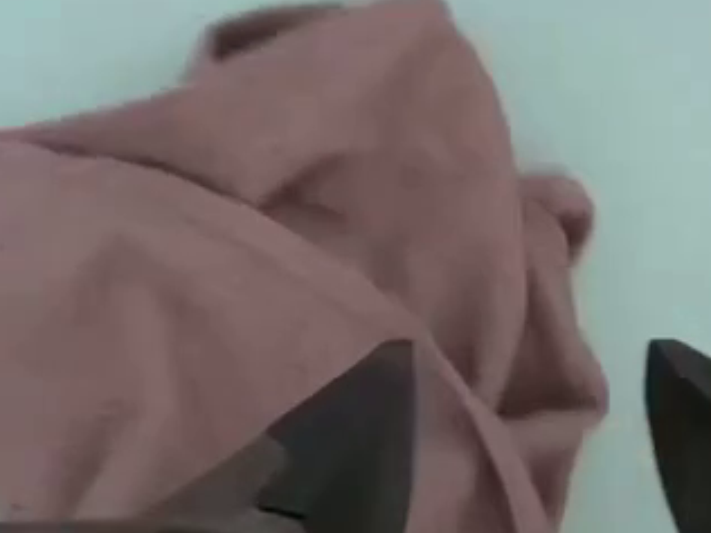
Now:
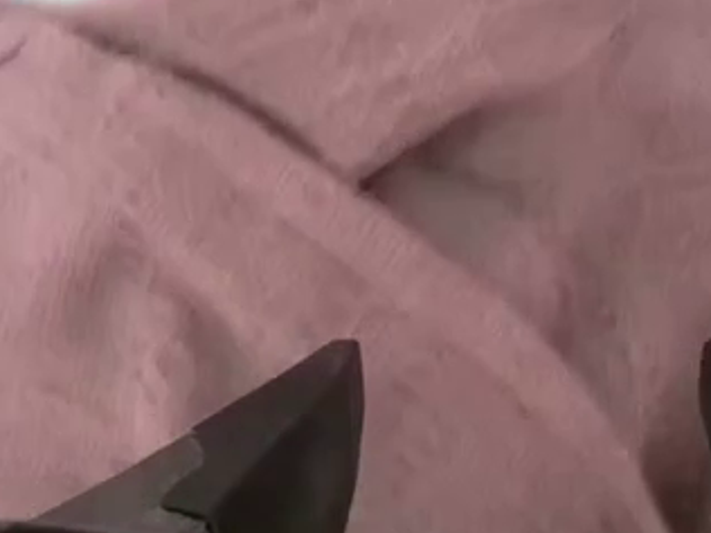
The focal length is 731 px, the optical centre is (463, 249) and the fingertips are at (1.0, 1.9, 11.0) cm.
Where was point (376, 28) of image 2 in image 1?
[256, 128]
